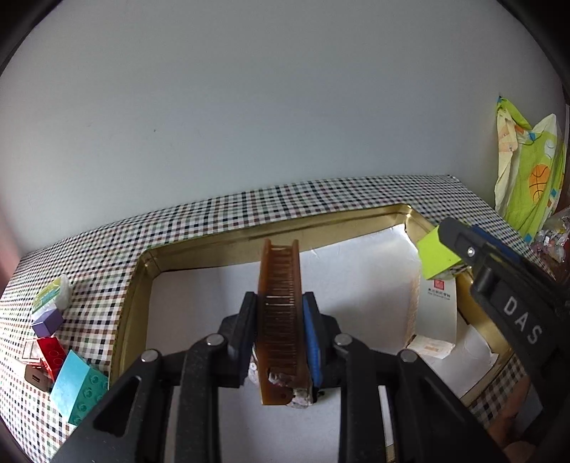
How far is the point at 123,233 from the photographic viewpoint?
29.0cm

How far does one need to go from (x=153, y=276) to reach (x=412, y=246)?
0.908 ft

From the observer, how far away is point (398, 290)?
0.591 ft

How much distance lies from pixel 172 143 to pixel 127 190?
4.60 inches

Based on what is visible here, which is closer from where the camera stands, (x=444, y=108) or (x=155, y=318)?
(x=155, y=318)

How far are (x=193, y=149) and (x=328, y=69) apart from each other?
0.240m

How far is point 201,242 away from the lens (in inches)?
7.54

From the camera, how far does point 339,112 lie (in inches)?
11.64

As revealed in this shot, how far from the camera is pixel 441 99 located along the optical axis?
11.15 inches

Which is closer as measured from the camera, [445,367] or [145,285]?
[445,367]

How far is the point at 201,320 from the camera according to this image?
0.168 metres

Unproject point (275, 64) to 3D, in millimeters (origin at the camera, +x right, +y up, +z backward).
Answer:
(-4, 251, -232)

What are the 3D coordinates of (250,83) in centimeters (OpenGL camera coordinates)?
(-3.9, 22.4, -24.6)

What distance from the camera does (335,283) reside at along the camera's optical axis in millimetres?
194

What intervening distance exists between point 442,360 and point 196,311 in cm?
21.5

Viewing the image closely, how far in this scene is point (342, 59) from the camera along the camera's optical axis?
9.23 inches

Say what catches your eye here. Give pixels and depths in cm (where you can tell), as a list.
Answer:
- teal brick (80, 388)
- translucent amber plastic comb (281, 303): 11.5 cm
- red brick (53, 356)
- shallow gold metal tray (137, 285): 15.7 cm
- purple cube (47, 322)

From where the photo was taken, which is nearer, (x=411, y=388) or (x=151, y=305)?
(x=411, y=388)
